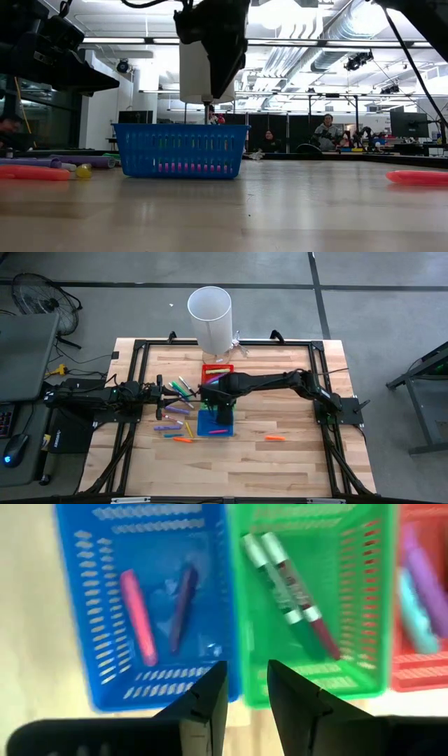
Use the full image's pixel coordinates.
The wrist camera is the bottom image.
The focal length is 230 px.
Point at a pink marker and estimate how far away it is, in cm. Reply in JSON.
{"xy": [137, 615], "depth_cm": 20.5}
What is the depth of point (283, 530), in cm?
19.9
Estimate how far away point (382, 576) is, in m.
0.165
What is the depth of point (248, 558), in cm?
20.4
